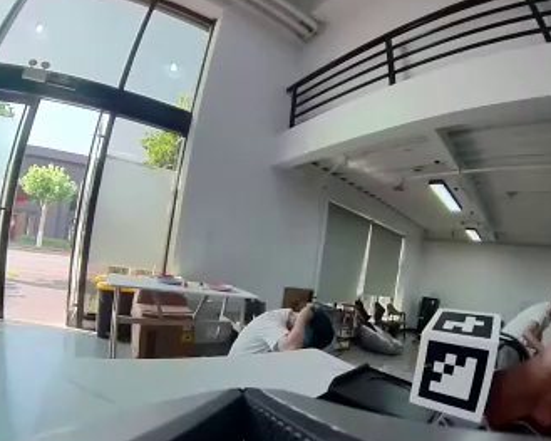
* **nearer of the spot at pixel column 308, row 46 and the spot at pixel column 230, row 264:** the spot at pixel column 230, row 264
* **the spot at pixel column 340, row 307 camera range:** 4.5 m
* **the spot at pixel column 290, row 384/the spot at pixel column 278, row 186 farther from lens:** the spot at pixel column 278, row 186
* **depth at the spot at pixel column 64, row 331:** 1.9 m
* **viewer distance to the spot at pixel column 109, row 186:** 2.5 m
